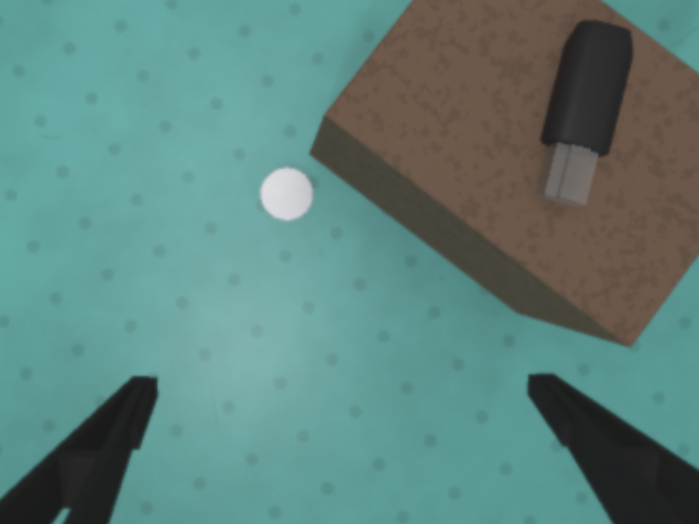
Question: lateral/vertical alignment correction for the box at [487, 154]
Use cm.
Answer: right 4.7, up 3.0

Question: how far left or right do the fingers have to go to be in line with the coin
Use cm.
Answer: left 1.0

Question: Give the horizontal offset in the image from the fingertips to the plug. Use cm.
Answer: right 7.0

